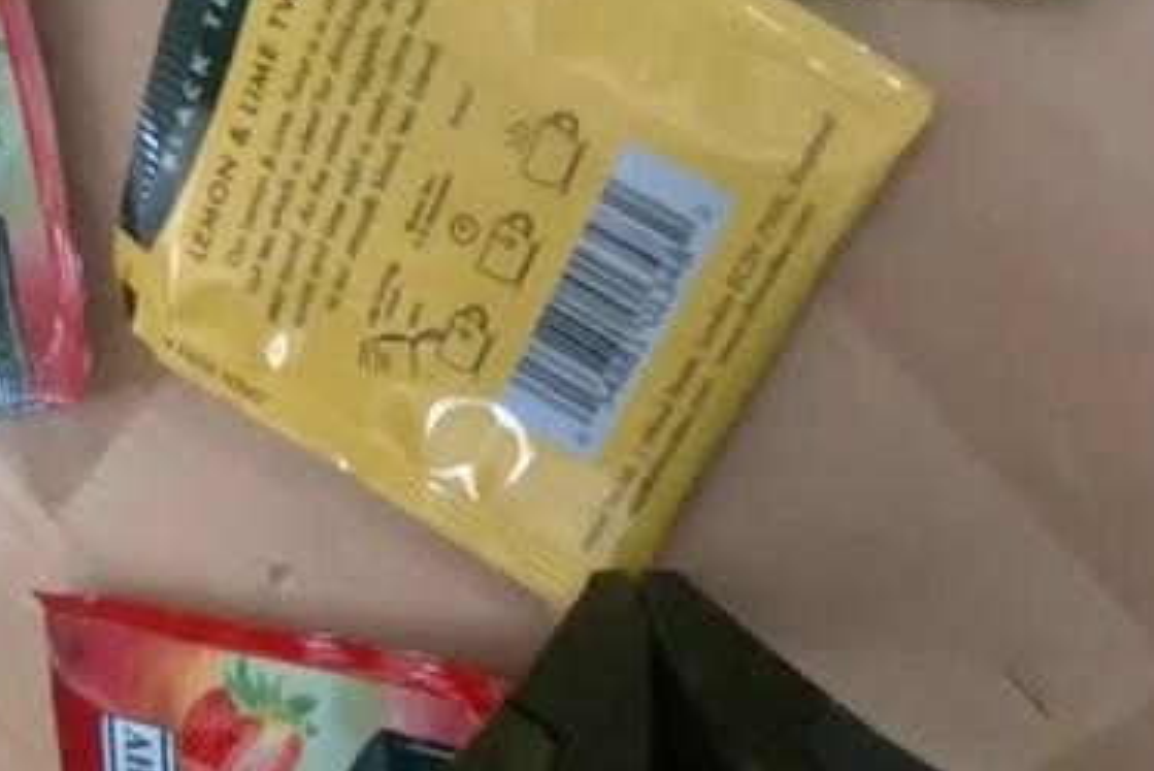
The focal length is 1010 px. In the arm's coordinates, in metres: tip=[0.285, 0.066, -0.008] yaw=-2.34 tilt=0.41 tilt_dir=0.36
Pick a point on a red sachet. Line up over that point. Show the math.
Red sachet: pixel (261, 741)
Where the gripper would land: (654, 621)
Error right in the image: about -0.050 m
Error up in the image: about -0.022 m
Image right, in the arm's axes = (cos(yaw), sin(yaw)) = (cos(-2.34), sin(-2.34)) = (-0.696, -0.718)
Image up, in the arm's axes = (-sin(yaw), cos(yaw)) = (0.718, -0.696)
Move = error right * image right + error up * image up = -0.050 * (-0.696, -0.718) + (-0.022) * (0.718, -0.696) = (0.019, 0.051) m
Target = tip + move = (0.285, 0.066) + (0.019, 0.051) = (0.304, 0.117) m
Length of the move = sqrt(0.019^2 + 0.051^2) = 0.054 m
Lined up already (within 0.02 m)? 0.054 >= 0.02, so no
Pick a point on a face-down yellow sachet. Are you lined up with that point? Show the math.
Face-down yellow sachet: pixel (552, 552)
Where the gripper would land: (654, 621)
Error right in the image: about -0.010 m
Error up in the image: about 0.008 m
Image right, in the arm's axes = (cos(yaw), sin(yaw)) = (cos(-2.34), sin(-2.34)) = (-0.696, -0.718)
Image up, in the arm's axes = (-sin(yaw), cos(yaw)) = (0.718, -0.696)
Move = error right * image right + error up * image up = -0.010 * (-0.696, -0.718) + 0.008 * (0.718, -0.696) = (0.013, 0.002) m
Target = tip + move = (0.285, 0.066) + (0.013, 0.002) = (0.298, 0.068) m
Length of the move = sqrt(0.013^2 + 0.002^2) = 0.013 m
Lined up (within 0.02 m)? 0.013 < 0.02, so yes
